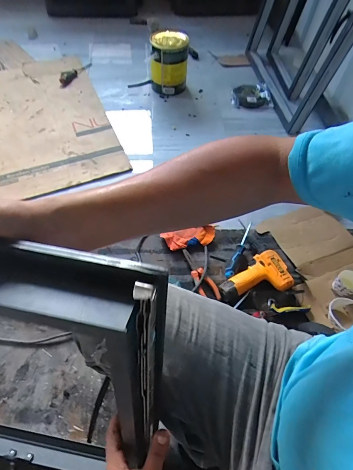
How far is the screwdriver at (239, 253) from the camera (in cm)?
86.9
